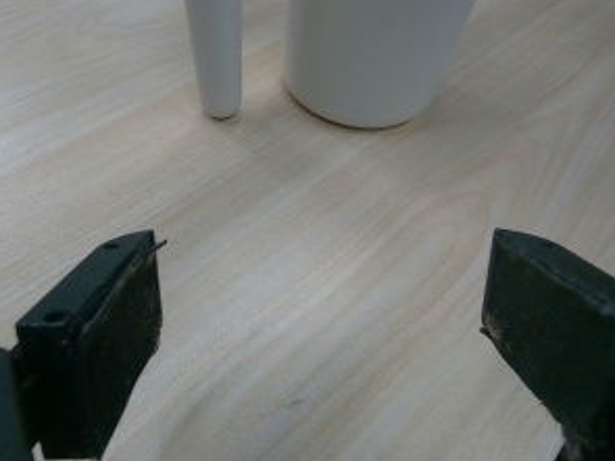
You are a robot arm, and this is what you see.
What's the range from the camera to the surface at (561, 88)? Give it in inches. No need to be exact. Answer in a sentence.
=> In this image, the depth of the surface at (561, 88) is roughly 9 inches.
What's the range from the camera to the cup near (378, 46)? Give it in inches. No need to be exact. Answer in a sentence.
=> In this image, the depth of the cup near (378, 46) is roughly 6 inches.
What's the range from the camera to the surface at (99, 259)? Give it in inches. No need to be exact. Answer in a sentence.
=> In this image, the depth of the surface at (99, 259) is roughly 3 inches.
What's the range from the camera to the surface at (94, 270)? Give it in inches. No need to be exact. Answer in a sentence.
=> In this image, the depth of the surface at (94, 270) is roughly 3 inches.
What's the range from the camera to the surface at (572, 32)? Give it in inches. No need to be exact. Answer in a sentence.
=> In this image, the depth of the surface at (572, 32) is roughly 11 inches.
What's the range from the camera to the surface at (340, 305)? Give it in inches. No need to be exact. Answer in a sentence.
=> In this image, the depth of the surface at (340, 305) is roughly 6 inches.
